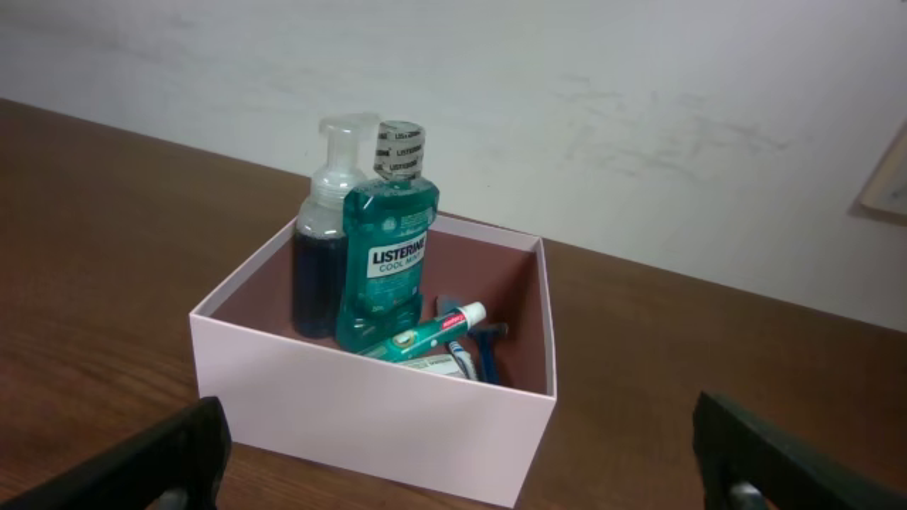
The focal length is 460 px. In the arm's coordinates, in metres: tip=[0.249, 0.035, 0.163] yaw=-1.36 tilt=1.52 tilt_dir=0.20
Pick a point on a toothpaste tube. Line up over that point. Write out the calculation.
Toothpaste tube: at (434, 333)
Spot straight below the gripper: below the image
Gap right in the image ~ 0.012 m
Gap up in the image ~ 0.228 m
Image right, in the arm's axes = (cos(yaw), sin(yaw)) = (cos(-1.36), sin(-1.36)) = (0.209, -0.978)
Image up, in the arm's axes = (-sin(yaw), cos(yaw)) = (0.978, 0.209)
Move = gap right * image right + gap up * image up = 0.012 * (0.209, -0.978) + 0.228 * (0.978, 0.209) = (0.225, 0.036) m
New position = tip + move = (0.249, 0.035) + (0.225, 0.036) = (0.474, 0.071) m
Length of the move = sqrt(0.225**2 + 0.036**2) = 0.228 m
Lined up to begin with (within 0.02 m)? 0.228 >= 0.02, so no
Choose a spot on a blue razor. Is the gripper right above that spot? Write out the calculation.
Blue razor: at (489, 347)
Spot straight below the gripper: below the image
Gap right in the image ~ 0.063 m
Gap up in the image ~ 0.244 m
Image right, in the arm's axes = (cos(yaw), sin(yaw)) = (cos(-1.36), sin(-1.36)) = (0.209, -0.978)
Image up, in the arm's axes = (-sin(yaw), cos(yaw)) = (0.978, 0.209)
Move = gap right * image right + gap up * image up = 0.063 * (0.209, -0.978) + 0.244 * (0.978, 0.209) = (0.252, -0.011) m
New position = tip + move = (0.249, 0.035) + (0.252, -0.011) = (0.501, 0.024) m
Length of the move = sqrt(0.252**2 + (-0.011)**2) = 0.252 m
Lined up (within 0.02 m)? 0.252 >= 0.02, so no
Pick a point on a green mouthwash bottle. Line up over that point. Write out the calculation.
Green mouthwash bottle: at (386, 257)
Spot straight below the gripper: below the image
Gap right in the image ~ -0.032 m
Gap up in the image ~ 0.217 m
Image right, in the arm's axes = (cos(yaw), sin(yaw)) = (cos(-1.36), sin(-1.36)) = (0.209, -0.978)
Image up, in the arm's axes = (-sin(yaw), cos(yaw)) = (0.978, 0.209)
Move = gap right * image right + gap up * image up = -0.032 * (0.209, -0.978) + 0.217 * (0.978, 0.209) = (0.206, 0.077) m
New position = tip + move = (0.249, 0.035) + (0.206, 0.077) = (0.455, 0.112) m
Length of the move = sqrt(0.206**2 + 0.077**2) = 0.220 m
Lined up to begin with (within 0.02 m)? 0.220 >= 0.02, so no
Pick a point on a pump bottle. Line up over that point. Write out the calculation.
Pump bottle: at (322, 241)
Spot straight below the gripper: below the image
Gap right in the image ~ -0.079 m
Gap up in the image ~ 0.227 m
Image right, in the arm's axes = (cos(yaw), sin(yaw)) = (cos(-1.36), sin(-1.36)) = (0.209, -0.978)
Image up, in the arm's axes = (-sin(yaw), cos(yaw)) = (0.978, 0.209)
Move = gap right * image right + gap up * image up = -0.079 * (0.209, -0.978) + 0.227 * (0.978, 0.209) = (0.205, 0.125) m
New position = tip + move = (0.249, 0.035) + (0.205, 0.125) = (0.454, 0.160) m
Length of the move = sqrt(0.205**2 + 0.125**2) = 0.240 m
Lined up to begin with (within 0.02 m)? 0.240 >= 0.02, so no
